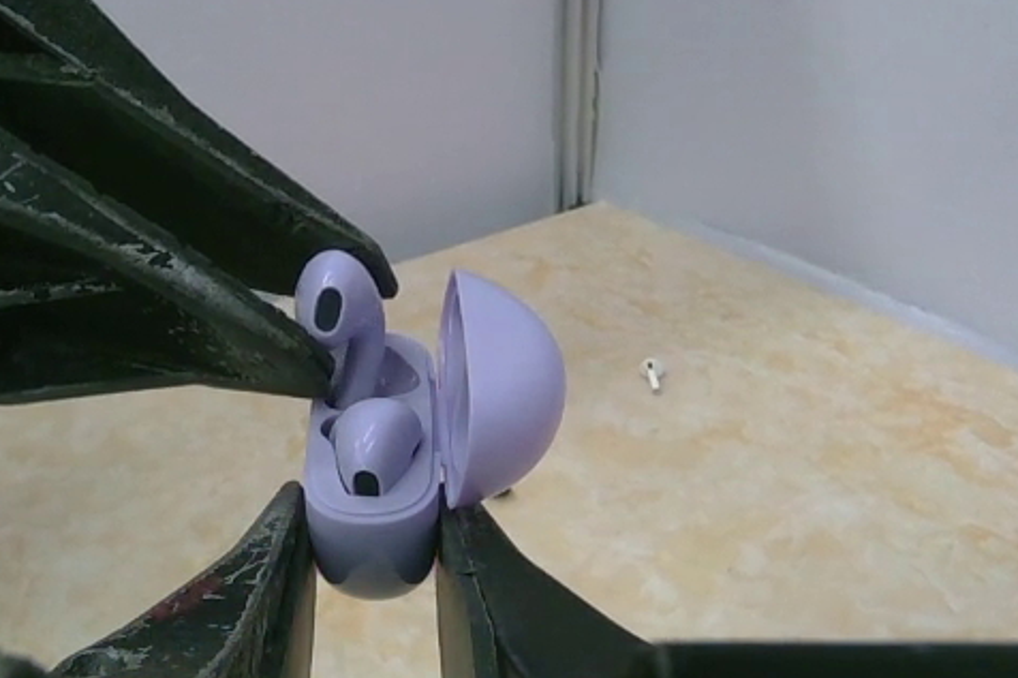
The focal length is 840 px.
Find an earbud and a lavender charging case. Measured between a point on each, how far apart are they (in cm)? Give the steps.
Earbud: at (338, 306), depth ≈ 12.6 cm
Lavender charging case: at (486, 403), depth ≈ 11.5 cm
Difference in the image plane ≈ 2.5 cm
Depth difference = 12.6 − 11.5 = 1.1 cm
Distance = √(difference in the image plane² + depth difference²) = √(2.5² + 1.1²) = 2.7 cm
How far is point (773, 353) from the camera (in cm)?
61.9
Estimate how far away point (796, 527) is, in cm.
46.7
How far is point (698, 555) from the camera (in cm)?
45.6
